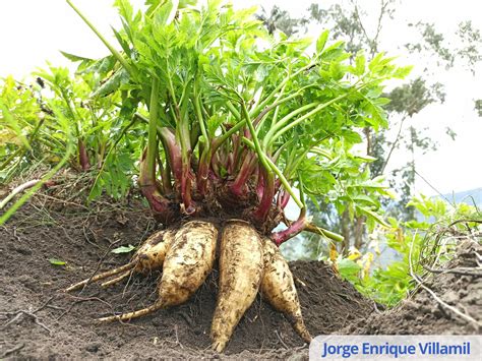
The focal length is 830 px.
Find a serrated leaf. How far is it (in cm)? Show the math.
Location: (112, 83)
Edge pixels: (93, 97), (127, 72)
Span in the image = √((127 − 93)² + (97 − 72)²) = 42 px
Actual span ≈ 5.1 cm
Depth = focal length × actual span / span in the image = 830 × 5.1 / 42 = 100.8 cm
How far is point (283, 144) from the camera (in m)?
1.074
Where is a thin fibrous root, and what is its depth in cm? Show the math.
Location: (101, 277)
Edge pixels: (65, 290), (135, 263)
Span in the image = √((135 − 65)² + (290 − 263)²) = 75 px
Actual span ≈ 9.2 cm
Depth = focal length × actual span / span in the image = 830 × 9.2 / 75 = 101.8 cm
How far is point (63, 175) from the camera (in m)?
1.281
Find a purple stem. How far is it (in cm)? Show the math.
Location: (291, 229)
Edge pixels: (275, 242), (305, 217)
Span in the image = √((305 − 275)² + (242 − 217)²) = 39 px
Actual span ≈ 5.1 cm
Depth = focal length × actual span / span in the image = 830 × 5.1 / 39 = 108.5 cm
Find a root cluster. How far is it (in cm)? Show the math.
Location: (196, 264)
Edge pixels: (66, 289), (294, 285)
Span in the image = √((294 − 66)² + (289 − 285)²) = 228 px
Actual span ≈ 26.7 cm
Depth = focal length × actual span / span in the image = 830 × 26.7 / 228 = 97.2 cm
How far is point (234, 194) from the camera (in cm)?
101.0
